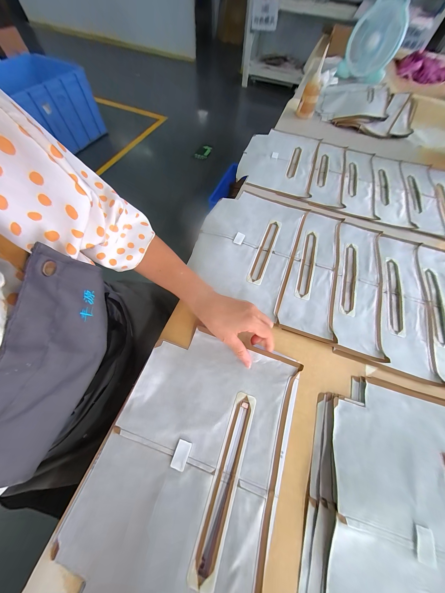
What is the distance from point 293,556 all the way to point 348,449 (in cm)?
14.2

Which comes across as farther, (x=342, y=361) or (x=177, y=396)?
(x=342, y=361)

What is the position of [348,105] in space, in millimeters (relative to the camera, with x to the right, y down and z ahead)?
(483, -735, 719)

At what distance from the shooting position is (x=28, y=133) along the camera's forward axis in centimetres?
13.8

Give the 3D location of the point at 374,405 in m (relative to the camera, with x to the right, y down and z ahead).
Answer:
(0.245, 0.176, 0.302)

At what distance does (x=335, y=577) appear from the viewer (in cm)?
21.6

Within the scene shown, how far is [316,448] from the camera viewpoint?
10.90 inches

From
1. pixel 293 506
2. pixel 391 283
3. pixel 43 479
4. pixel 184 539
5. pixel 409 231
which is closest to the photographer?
pixel 184 539

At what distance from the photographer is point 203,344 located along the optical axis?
0.330m

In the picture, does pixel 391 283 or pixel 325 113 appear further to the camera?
pixel 325 113

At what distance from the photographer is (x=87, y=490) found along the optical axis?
0.791ft

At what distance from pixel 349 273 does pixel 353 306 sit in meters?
0.080

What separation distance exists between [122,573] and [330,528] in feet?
0.814

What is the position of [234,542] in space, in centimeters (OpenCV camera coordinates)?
(1.4, 29.6, 22.5)

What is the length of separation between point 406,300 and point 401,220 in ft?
0.853

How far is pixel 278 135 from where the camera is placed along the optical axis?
0.655m

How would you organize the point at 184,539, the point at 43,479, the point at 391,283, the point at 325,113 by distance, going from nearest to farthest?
1. the point at 184,539
2. the point at 43,479
3. the point at 391,283
4. the point at 325,113

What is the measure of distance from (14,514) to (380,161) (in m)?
2.009

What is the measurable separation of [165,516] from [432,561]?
1.032 feet

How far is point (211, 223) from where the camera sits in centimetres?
46.7

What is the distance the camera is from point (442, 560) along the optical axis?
21.7 cm

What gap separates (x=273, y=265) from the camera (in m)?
0.412

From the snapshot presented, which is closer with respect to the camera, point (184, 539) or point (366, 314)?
point (184, 539)
